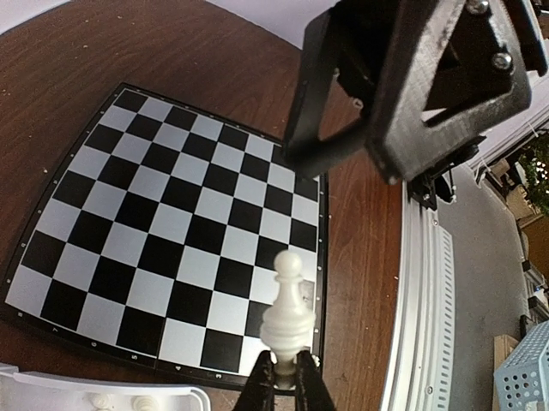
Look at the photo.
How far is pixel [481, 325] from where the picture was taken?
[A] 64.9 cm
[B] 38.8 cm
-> B
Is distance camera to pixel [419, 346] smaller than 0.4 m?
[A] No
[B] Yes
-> B
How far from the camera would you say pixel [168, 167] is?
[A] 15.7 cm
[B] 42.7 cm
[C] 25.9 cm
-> C
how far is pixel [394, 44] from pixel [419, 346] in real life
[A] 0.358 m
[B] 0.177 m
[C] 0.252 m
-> A
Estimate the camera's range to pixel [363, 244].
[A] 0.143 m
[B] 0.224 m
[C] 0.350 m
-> C
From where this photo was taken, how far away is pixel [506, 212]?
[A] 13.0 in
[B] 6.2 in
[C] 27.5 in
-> C
